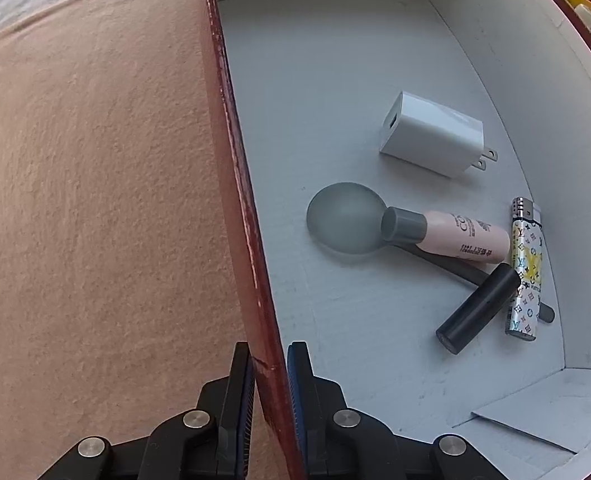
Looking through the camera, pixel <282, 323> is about 6.0 in away.
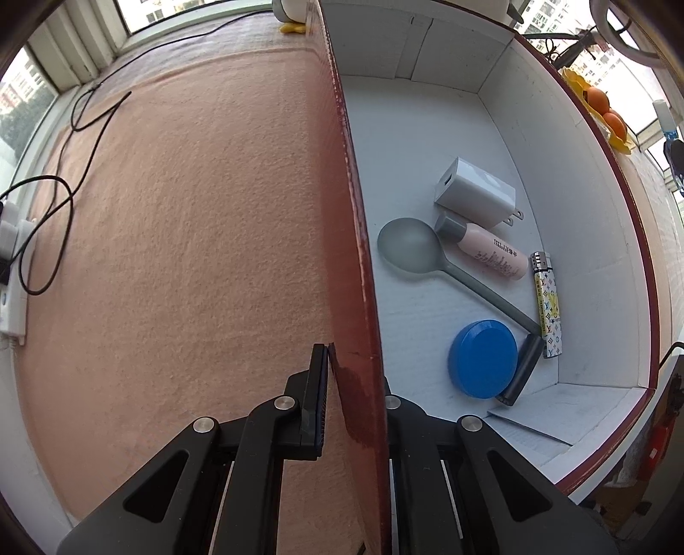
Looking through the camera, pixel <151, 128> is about 6.5 in away.
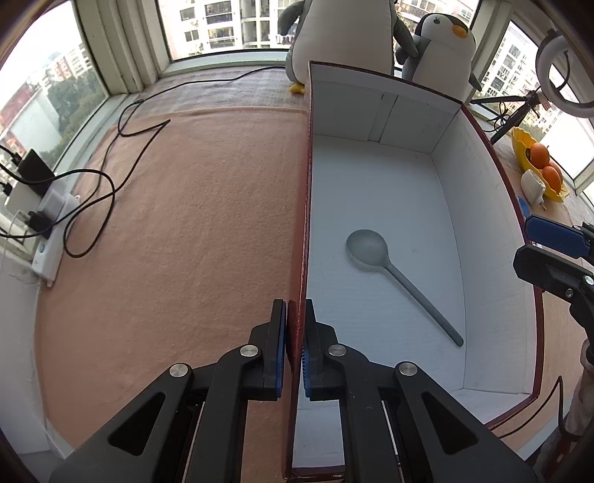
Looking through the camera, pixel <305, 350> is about 3.2 in away.
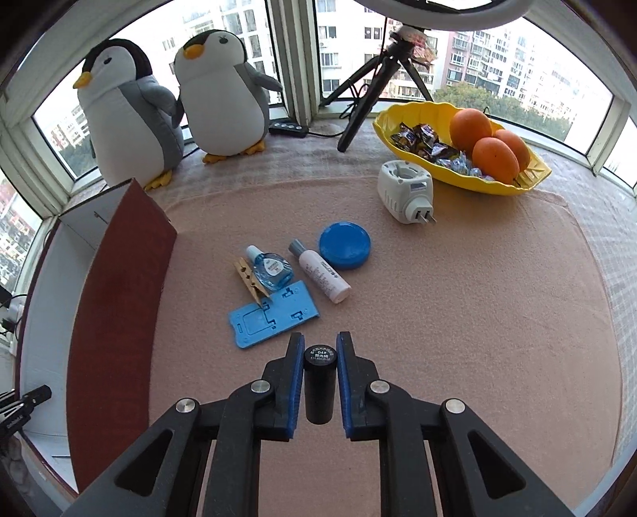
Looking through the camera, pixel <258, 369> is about 7.7 in away.
